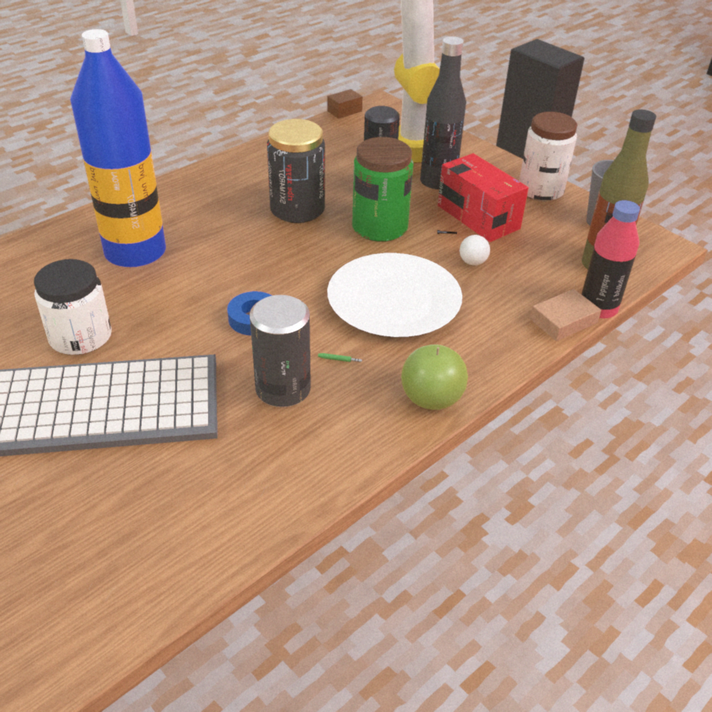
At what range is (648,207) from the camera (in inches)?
111.39

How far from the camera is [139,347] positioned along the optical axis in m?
1.043

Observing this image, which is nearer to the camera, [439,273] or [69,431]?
[69,431]

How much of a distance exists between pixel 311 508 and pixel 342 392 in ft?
0.570

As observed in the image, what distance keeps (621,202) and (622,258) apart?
69mm

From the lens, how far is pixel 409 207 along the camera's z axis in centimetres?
121.5

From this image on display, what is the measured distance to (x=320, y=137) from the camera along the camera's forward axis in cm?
118.7

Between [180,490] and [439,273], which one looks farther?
[439,273]

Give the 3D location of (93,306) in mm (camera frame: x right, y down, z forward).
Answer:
(-315, -59, 994)

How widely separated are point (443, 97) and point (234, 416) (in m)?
0.602

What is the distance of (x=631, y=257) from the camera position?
104.8 cm

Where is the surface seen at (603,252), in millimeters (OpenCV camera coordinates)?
(313, -131, 1049)

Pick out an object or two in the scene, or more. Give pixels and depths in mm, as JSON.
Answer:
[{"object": "plate", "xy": [394, 295], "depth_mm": 1128}]

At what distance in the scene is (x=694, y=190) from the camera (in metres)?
2.920

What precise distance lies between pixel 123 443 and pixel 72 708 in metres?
0.294

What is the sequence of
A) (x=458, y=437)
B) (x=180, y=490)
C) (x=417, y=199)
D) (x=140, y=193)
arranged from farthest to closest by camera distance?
(x=417, y=199), (x=140, y=193), (x=458, y=437), (x=180, y=490)

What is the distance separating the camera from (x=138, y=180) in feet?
3.563

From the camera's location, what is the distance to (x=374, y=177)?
1151mm
